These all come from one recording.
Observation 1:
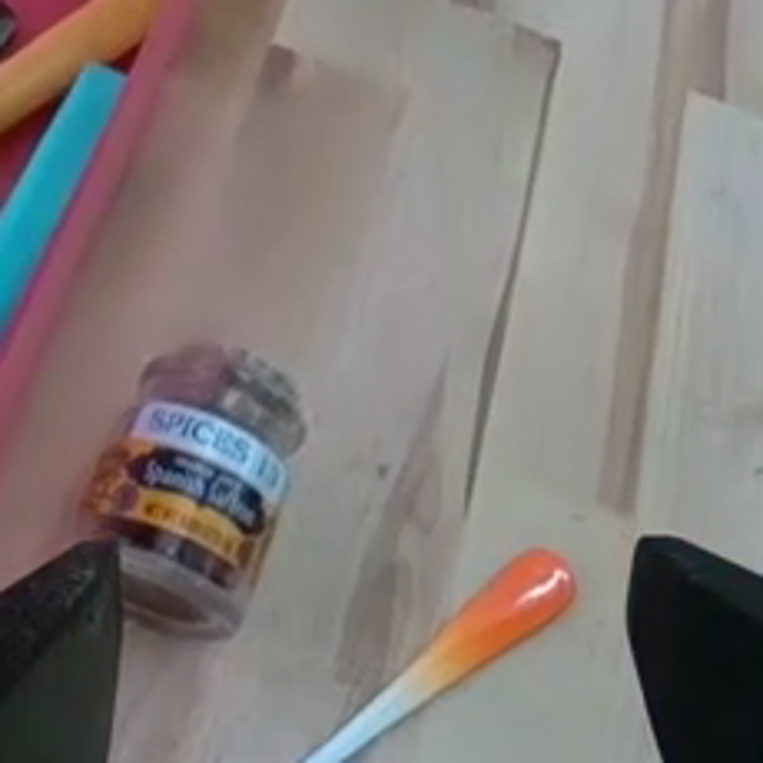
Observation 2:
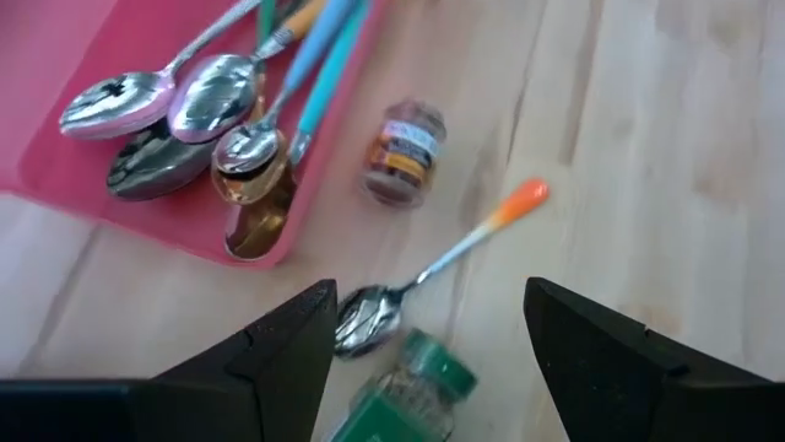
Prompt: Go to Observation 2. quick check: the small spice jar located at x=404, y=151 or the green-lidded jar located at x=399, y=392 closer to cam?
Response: the green-lidded jar

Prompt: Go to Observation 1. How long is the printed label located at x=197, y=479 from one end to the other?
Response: 3.6 centimeters

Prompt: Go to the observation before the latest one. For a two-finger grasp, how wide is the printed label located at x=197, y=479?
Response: 2.6 centimeters

